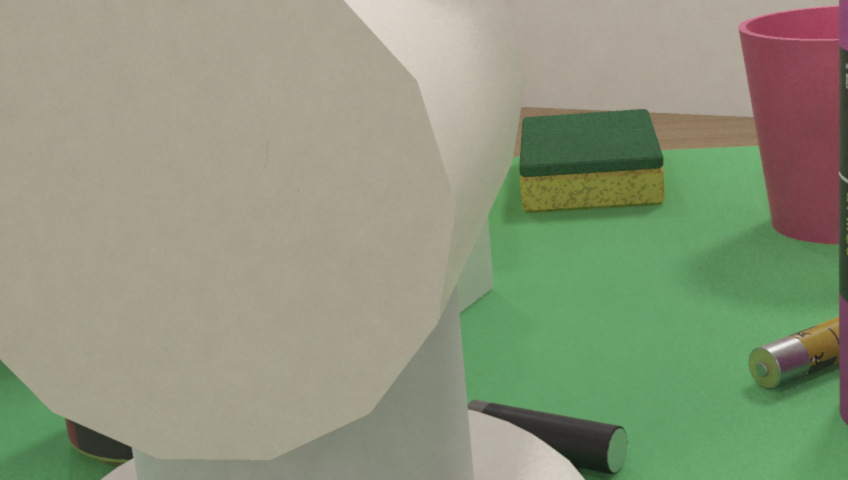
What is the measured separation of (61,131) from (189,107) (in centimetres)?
2.5

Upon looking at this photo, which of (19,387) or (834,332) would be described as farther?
(19,387)

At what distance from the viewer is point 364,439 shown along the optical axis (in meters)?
0.283

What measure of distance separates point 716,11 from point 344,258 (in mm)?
3929

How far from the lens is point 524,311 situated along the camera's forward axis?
53.7 cm

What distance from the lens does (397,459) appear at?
0.289m

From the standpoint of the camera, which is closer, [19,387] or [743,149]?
[19,387]

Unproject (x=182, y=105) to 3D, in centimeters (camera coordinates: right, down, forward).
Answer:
(-4.2, -2.4, 24.2)

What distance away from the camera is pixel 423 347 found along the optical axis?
0.288 meters

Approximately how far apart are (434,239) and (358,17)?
41 mm

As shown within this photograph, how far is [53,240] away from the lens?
0.255 metres

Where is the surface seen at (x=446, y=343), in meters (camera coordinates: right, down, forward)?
(0.005, 0.022, 0.298)

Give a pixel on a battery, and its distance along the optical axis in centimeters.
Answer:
(796, 355), 44.6 centimeters

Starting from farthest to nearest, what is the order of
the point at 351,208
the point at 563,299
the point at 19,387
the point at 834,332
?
1. the point at 563,299
2. the point at 19,387
3. the point at 834,332
4. the point at 351,208

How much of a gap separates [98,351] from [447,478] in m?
0.084

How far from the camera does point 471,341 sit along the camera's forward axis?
20.16 inches

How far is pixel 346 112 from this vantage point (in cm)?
23.7

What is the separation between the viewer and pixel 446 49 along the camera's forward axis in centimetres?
26.0
